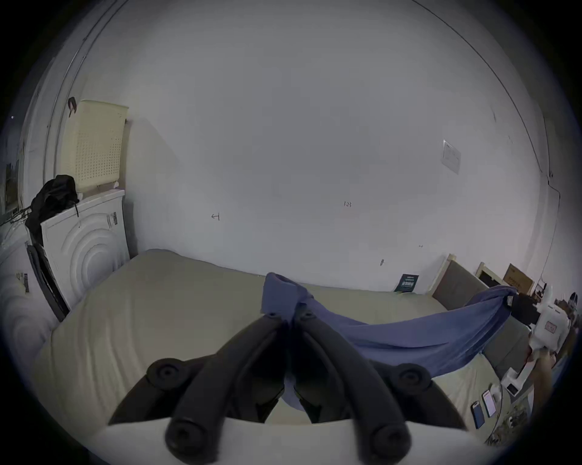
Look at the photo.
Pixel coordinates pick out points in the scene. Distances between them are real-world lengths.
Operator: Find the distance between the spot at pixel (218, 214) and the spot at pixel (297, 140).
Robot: ~52.6 cm.
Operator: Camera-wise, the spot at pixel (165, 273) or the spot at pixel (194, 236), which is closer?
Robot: The spot at pixel (165, 273).
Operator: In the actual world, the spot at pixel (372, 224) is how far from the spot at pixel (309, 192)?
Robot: ~38.4 cm.
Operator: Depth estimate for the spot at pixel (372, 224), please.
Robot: ~85.9 cm.
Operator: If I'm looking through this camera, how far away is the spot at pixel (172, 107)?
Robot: ~60.2 cm.
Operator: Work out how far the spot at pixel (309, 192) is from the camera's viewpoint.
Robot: ~79.4 cm.
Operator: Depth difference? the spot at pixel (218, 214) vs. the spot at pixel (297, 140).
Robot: ~10.9 cm.
